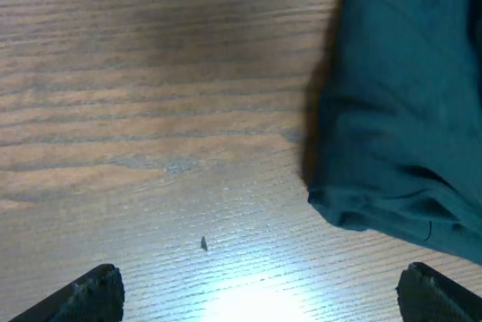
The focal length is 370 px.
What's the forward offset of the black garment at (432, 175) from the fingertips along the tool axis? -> 14.2 cm.
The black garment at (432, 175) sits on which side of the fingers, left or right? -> Right.
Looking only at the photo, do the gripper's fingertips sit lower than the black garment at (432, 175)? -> Yes.
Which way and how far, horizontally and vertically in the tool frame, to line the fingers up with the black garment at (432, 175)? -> Right 11.3 cm / down 4.9 cm.
